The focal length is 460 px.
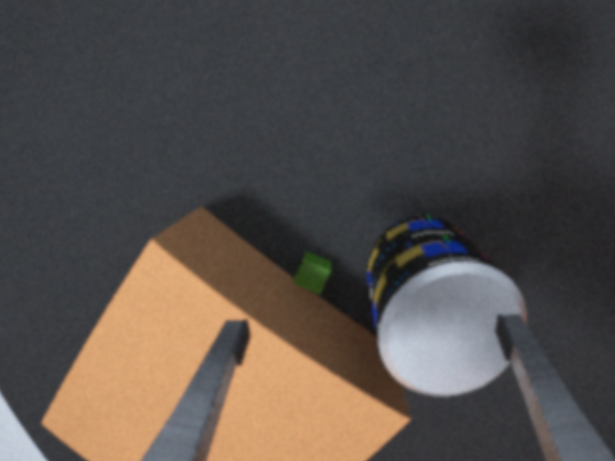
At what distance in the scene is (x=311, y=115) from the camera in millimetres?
292

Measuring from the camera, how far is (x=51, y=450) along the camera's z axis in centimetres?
39.1

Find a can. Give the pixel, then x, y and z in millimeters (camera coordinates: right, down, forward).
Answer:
(439, 307), at (59, 37, 202)

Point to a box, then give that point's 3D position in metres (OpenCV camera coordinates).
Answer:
(275, 405), at (-0.020, 0.098, 0.245)

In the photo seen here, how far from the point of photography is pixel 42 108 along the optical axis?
30.6 centimetres

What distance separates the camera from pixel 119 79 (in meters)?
0.296

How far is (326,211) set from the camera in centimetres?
30.7

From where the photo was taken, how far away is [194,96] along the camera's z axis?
0.295 meters

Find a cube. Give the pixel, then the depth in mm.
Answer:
(313, 273), 299 mm
